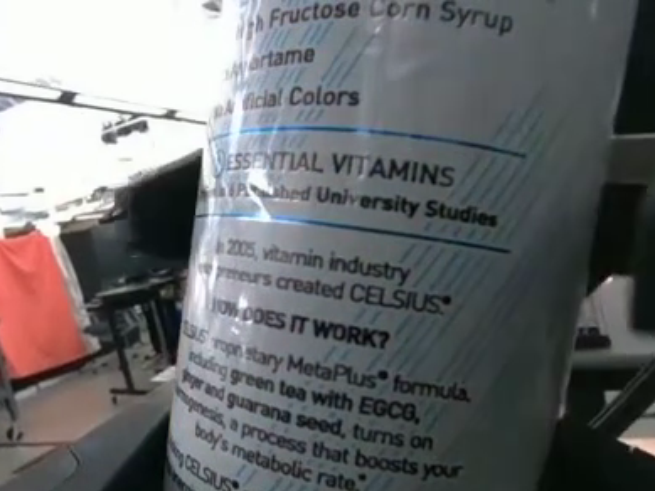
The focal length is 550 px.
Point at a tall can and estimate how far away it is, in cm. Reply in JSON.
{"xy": [413, 120], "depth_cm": 5.9}
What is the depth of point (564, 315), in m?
0.065
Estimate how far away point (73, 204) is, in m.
5.090
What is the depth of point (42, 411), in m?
4.507
